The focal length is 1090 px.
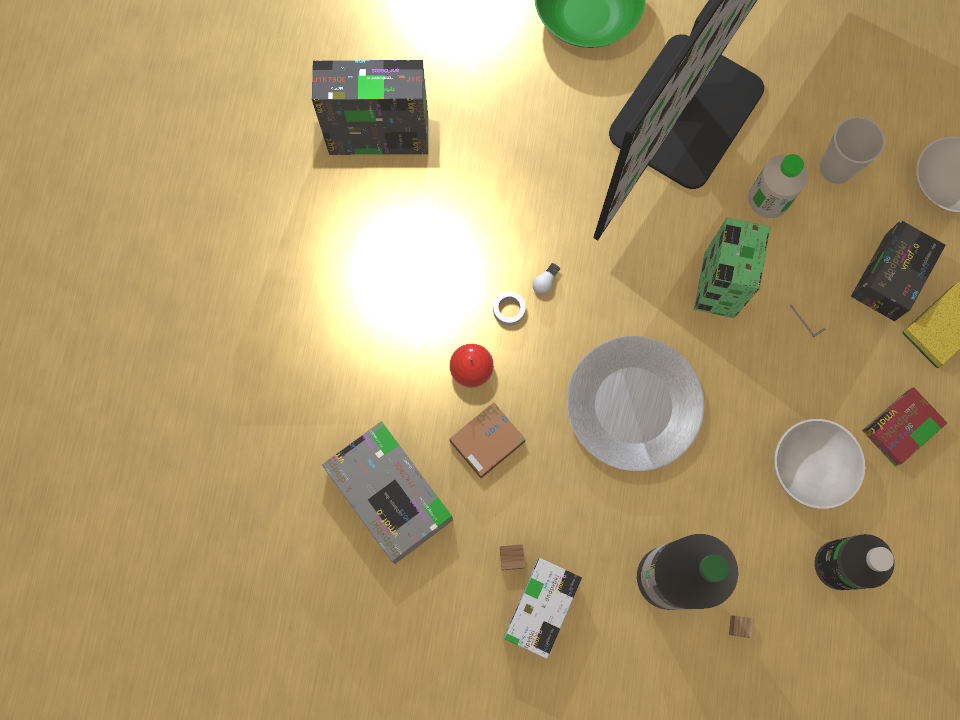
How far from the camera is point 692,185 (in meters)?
1.649

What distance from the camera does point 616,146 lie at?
1671mm

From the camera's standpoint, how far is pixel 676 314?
1.612 metres

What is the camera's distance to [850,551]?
1410 mm

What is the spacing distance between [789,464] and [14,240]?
1192mm

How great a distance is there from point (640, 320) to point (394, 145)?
45.3 cm

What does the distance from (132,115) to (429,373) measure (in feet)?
2.028

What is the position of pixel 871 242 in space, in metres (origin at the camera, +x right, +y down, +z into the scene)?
(0.590, -0.177, 1.639)

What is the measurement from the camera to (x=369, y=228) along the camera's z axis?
5.385 feet

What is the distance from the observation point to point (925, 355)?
1.594 metres

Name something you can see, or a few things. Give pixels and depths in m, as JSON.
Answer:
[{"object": "plate", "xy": [635, 403], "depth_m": 1.577}, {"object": "monitor", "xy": [669, 99], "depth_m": 1.337}]

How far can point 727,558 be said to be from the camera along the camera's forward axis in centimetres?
127.2

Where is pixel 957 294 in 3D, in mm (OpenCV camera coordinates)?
(700, -96, 1595)

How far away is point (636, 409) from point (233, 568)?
2.020 feet

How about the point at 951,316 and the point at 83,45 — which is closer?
the point at 951,316

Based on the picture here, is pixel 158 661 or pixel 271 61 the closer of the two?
pixel 158 661

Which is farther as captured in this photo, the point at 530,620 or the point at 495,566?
the point at 495,566

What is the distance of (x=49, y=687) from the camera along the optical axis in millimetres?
1487
